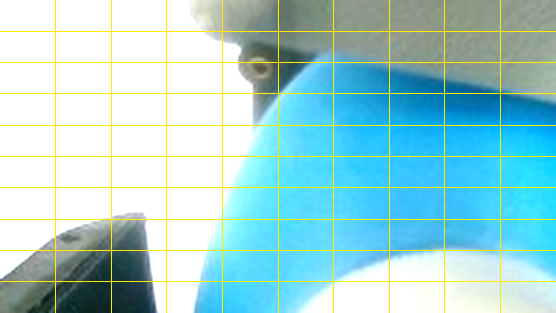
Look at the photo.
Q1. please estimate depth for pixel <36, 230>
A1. Approx. 386 mm.

